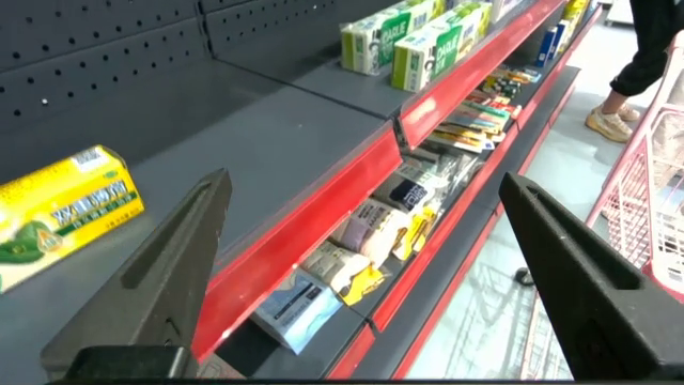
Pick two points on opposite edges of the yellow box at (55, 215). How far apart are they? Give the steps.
Actual size ≈ 5.8 cm
Edge pixels: (31, 173), (75, 250)
Size in pixels = √((75 - 31)² + (250 - 173)²) = 89 px
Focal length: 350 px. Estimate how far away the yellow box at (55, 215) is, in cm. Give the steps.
Depth = focal length · actual size / size in pixels = 350 · 5.8 / 89 = 22.8 cm
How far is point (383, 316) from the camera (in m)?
0.672
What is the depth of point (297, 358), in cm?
59.7
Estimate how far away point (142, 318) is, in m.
0.076
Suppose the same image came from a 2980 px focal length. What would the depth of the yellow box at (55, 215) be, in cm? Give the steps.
Depth = focal length · actual size / size in pixels = 2980 · 5.8 / 89 = 194.2 cm
